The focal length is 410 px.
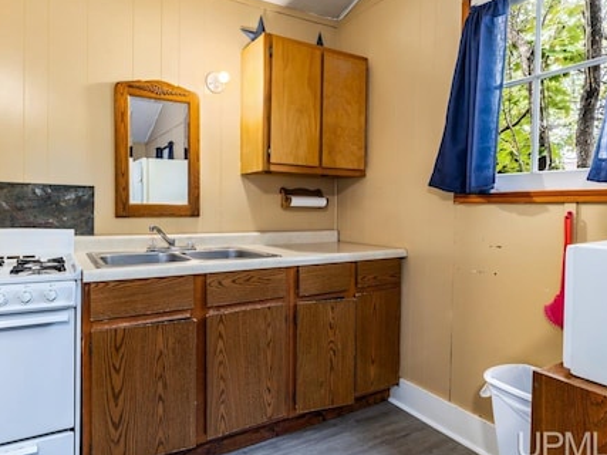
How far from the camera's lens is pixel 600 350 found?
1089mm

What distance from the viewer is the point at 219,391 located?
187cm

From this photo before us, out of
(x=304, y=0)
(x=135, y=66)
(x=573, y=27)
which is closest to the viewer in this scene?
(x=573, y=27)

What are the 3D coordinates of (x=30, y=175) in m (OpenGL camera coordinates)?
(-1.42, 0.27, -2.01)

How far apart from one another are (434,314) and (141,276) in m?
1.59

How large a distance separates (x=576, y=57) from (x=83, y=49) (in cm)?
236

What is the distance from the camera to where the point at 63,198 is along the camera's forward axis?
2.09 meters

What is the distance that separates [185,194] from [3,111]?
3.35 ft

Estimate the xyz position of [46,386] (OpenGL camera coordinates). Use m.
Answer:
(-0.96, -0.59, -1.45)

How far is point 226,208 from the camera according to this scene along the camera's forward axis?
2.64 metres

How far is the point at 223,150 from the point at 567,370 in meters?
2.07

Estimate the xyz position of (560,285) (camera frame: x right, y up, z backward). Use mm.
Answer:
(1039, -235, -1813)

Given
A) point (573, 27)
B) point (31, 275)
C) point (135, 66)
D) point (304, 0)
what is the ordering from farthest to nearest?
point (304, 0)
point (135, 66)
point (573, 27)
point (31, 275)

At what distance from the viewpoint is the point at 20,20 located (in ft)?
6.39

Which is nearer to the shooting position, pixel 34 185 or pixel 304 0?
pixel 34 185

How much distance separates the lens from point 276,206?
285 cm

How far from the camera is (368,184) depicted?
281 centimetres

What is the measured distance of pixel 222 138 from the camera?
260cm

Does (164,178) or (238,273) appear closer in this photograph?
(238,273)

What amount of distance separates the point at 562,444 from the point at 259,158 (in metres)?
1.89

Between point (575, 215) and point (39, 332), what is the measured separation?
6.99 feet

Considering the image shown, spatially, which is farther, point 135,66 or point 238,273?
point 135,66

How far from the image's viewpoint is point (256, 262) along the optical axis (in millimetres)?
1960
